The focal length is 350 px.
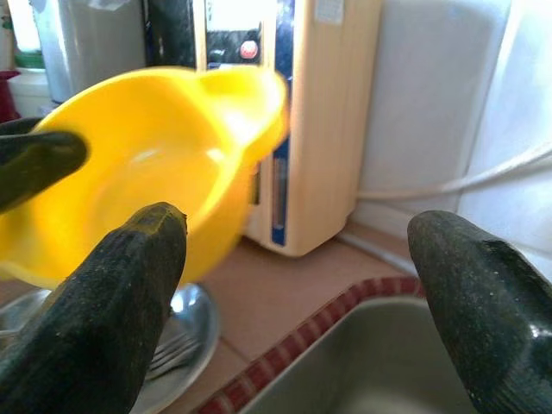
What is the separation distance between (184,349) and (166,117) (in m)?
0.149

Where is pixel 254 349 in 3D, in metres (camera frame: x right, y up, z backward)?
(-0.016, -0.114, -0.263)

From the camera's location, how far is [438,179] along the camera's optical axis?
38.7cm

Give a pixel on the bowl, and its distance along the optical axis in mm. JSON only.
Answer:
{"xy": [147, 165], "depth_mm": 202}

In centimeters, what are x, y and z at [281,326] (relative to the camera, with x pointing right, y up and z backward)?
(0.6, -10.5, -28.7)

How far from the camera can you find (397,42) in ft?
1.277

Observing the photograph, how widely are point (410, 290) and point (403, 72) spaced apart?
240mm

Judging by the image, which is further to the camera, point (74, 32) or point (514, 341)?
point (74, 32)

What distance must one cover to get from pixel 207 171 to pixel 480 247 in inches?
5.73

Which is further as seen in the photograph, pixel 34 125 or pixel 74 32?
pixel 74 32

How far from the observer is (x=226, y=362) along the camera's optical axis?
24.9cm

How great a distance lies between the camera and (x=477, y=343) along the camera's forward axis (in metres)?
0.067

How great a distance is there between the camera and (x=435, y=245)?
0.279 feet

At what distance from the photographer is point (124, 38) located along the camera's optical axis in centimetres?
39.2

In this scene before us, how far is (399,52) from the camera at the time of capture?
39.0 cm

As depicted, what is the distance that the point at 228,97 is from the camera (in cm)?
17.0

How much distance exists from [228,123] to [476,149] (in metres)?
0.301
